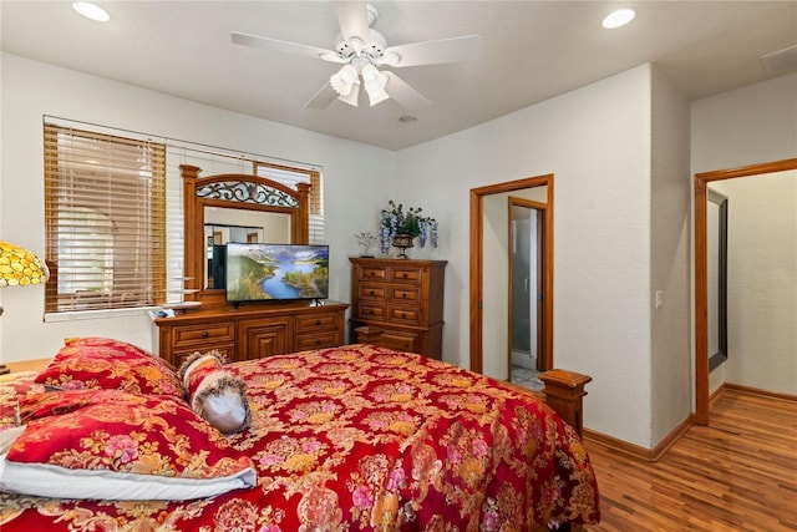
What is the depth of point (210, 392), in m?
1.381
